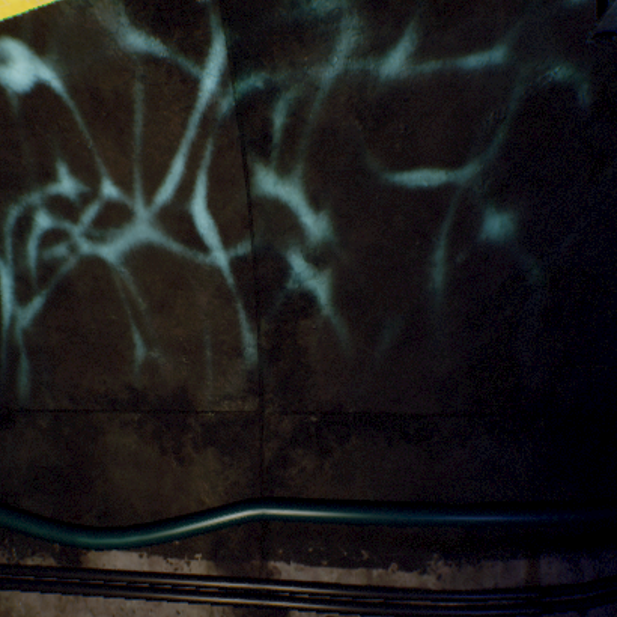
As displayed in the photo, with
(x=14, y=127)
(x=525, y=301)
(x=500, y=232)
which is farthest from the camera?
(x=525, y=301)

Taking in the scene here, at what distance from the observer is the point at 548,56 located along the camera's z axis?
2.23 metres

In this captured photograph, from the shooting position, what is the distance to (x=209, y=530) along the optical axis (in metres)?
2.83

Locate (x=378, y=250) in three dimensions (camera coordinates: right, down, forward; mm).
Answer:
(366, -297, 2767)

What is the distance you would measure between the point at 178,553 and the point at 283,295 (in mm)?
1823

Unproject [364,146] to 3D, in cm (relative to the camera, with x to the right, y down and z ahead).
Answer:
(25, -74, 246)

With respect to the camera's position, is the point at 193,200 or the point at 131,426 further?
the point at 131,426

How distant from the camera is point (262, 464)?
9.86 feet

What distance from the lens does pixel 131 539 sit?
279cm

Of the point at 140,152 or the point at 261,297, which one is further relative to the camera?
the point at 261,297

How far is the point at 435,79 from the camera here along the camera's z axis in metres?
2.27

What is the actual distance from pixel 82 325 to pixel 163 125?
136cm

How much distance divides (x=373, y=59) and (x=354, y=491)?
90.8 inches

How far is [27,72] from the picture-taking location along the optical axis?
2.15m

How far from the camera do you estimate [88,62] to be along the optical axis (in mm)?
2134

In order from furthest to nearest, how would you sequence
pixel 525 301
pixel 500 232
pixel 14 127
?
pixel 525 301 → pixel 500 232 → pixel 14 127

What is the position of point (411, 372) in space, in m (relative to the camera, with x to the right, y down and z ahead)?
(0.61, 0.40, 2.99)

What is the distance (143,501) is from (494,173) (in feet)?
9.14

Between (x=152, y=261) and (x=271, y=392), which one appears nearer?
(x=152, y=261)

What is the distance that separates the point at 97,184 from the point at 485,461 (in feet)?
9.17

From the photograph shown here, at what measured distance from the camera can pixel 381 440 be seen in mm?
3012

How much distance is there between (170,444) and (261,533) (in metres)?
0.83

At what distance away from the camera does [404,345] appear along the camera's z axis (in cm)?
296
